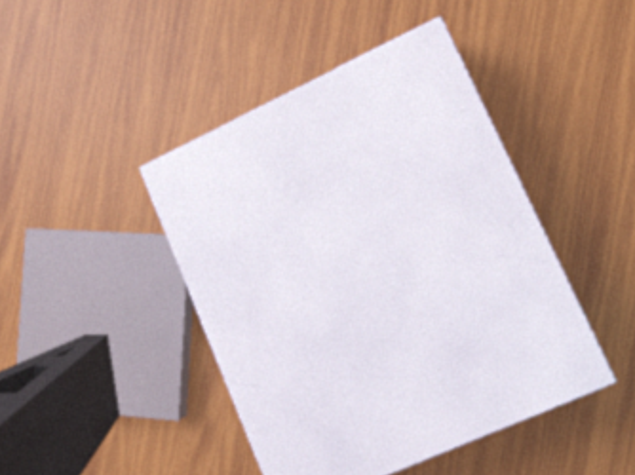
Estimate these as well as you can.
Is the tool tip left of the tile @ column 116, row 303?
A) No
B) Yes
A
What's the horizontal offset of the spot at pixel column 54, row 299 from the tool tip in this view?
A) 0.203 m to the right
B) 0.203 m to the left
B
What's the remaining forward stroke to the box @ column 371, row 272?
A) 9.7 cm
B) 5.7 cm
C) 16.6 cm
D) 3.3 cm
C
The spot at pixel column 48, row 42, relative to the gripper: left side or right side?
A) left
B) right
A
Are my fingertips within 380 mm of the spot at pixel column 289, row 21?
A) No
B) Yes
B
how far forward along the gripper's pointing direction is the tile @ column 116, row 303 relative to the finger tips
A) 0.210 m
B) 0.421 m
A
